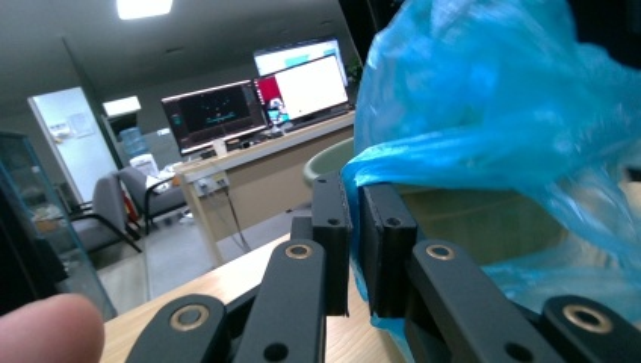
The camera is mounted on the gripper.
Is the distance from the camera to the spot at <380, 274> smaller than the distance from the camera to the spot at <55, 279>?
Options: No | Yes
Yes
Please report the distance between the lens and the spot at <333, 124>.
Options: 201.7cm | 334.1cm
201.7cm
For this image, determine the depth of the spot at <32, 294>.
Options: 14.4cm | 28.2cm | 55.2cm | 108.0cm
108.0cm
